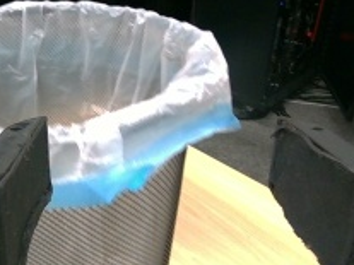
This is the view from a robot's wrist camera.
hey which is further back, the bin at [95, 240] or pixel [5, 113] -> pixel [5, 113]
Find the distance between pixel [159, 45] and the camera. Report lengths in cm. -> 30.6
Report the depth value at pixel [132, 110]. Report lengths in cm. -> 17.7
